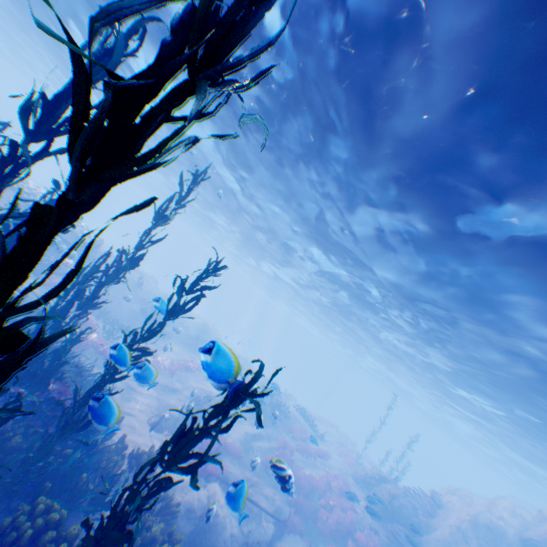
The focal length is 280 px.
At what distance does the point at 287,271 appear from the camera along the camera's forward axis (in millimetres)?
30043

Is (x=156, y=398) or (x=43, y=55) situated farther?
(x=43, y=55)

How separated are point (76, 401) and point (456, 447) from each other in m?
73.3

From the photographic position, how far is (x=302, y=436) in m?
21.9

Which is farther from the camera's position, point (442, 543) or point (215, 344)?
point (442, 543)

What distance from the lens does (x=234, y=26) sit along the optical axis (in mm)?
1691

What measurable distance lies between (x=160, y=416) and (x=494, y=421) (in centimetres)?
2742

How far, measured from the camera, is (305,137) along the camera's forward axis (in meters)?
10.3

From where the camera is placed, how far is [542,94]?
5029 millimetres

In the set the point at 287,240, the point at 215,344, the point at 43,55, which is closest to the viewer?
the point at 215,344

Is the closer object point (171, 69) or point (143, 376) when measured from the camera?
point (171, 69)

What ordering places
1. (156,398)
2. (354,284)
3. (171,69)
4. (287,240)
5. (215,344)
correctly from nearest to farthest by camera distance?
(171,69), (215,344), (156,398), (354,284), (287,240)

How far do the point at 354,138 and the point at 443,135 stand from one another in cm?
270

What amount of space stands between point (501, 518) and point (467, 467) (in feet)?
272

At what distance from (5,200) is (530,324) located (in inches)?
935

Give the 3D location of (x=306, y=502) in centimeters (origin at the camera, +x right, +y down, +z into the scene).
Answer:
(181, 1250, 1512)

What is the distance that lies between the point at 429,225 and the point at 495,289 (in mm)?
3503

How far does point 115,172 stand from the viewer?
4.95 ft

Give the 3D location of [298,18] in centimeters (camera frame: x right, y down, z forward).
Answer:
(61, -636, 690)

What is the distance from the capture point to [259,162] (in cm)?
1433

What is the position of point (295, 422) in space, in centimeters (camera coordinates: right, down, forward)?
(180, 1228, 2278)

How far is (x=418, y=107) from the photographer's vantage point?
6.70 meters

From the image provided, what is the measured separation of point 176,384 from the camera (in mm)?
17362
